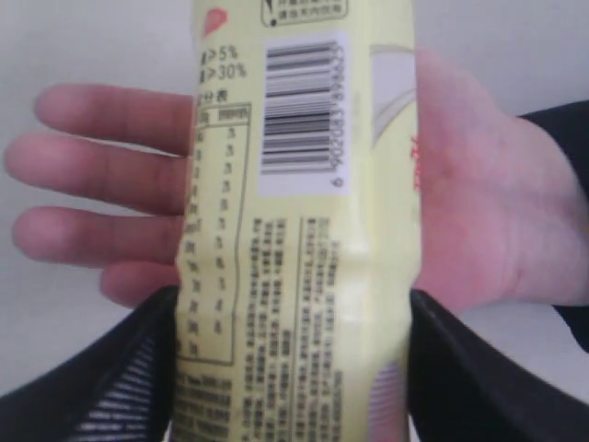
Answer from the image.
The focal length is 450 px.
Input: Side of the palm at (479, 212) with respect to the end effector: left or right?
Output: right
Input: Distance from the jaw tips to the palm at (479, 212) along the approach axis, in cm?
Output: 3 cm
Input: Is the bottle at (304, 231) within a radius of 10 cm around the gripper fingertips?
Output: yes
